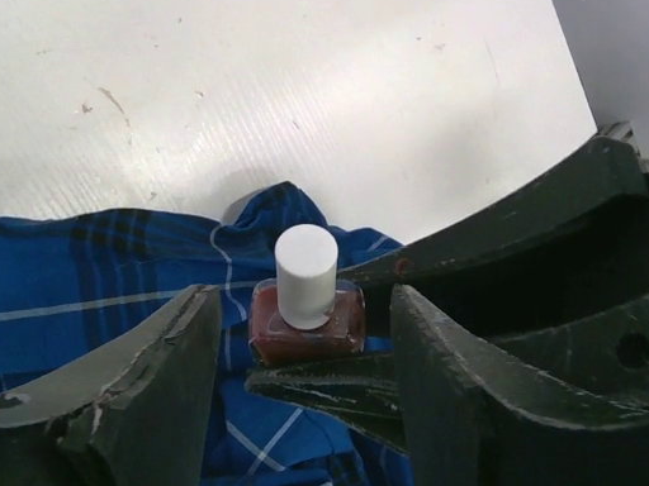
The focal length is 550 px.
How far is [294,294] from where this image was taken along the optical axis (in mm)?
141

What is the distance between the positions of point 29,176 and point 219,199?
4.35 inches

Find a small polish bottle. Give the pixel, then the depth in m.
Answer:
(339,325), 0.161 m

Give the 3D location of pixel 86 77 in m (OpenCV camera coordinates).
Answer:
(-0.135, -0.094, 0.305)

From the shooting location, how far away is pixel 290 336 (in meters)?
0.159

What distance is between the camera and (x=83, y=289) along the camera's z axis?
25.9cm

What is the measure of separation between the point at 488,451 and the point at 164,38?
12.91 inches

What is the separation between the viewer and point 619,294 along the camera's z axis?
14.5 centimetres

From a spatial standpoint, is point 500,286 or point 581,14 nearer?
point 500,286

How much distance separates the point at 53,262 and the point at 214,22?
19.1 centimetres

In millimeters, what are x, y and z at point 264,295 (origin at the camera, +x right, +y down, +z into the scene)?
(-18, 16, 167)

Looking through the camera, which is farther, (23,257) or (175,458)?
(23,257)

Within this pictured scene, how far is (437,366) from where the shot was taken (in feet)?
0.299

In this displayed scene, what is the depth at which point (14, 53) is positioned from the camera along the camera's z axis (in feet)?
0.930

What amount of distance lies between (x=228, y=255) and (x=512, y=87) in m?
0.365

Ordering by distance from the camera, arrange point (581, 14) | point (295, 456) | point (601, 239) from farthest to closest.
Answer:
point (581, 14)
point (295, 456)
point (601, 239)

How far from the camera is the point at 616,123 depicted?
666 mm

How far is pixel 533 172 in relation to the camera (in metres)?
0.550
